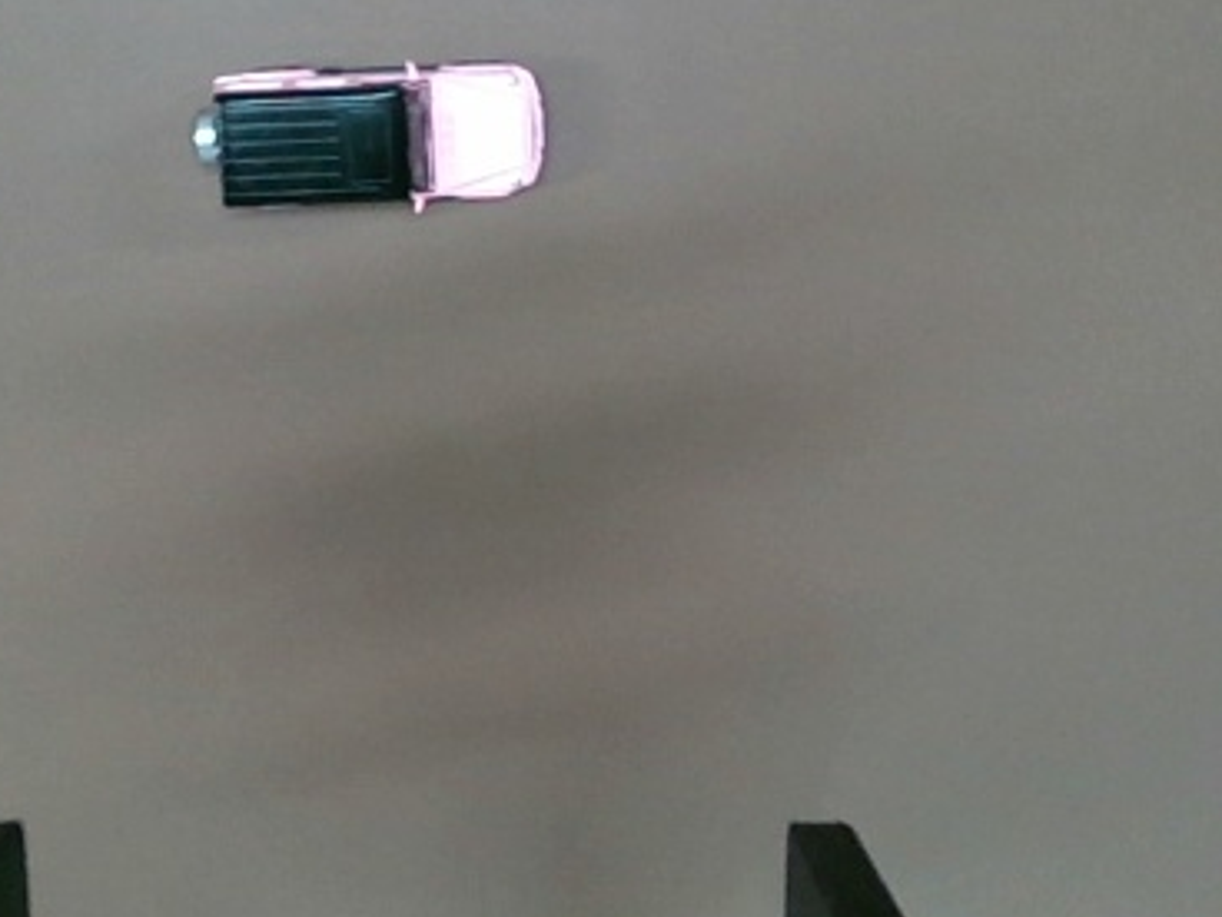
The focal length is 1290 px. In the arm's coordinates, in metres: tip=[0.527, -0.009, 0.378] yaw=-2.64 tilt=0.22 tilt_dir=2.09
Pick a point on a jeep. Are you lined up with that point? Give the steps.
Jeep: pixel (383, 141)
Spot straight below the gripper: (461, 226)
Offset right in the picture ≈ -0.028 m
Offset up in the picture ≈ 0.041 m
Picture right, in the arm's axes = (cos(yaw), sin(yaw)) = (cos(-2.64), sin(-2.64)) = (-0.877, -0.481)
Picture up, in the arm's axes = (-sin(yaw), cos(yaw)) = (0.481, -0.877)
Move = offset right × picture right + offset up × picture up = -0.028 × (-0.877, -0.481) + 0.041 × (0.481, -0.877) = (0.044, -0.022) m
Goal = tip + move = (0.527, -0.009) + (0.044, -0.022) = (0.571, -0.031) m
Length of the move = √(0.044² + (-0.022)²) = 0.049 m
Lined up (within 0.02 m)? 0.049 ≥ 0.02, so no
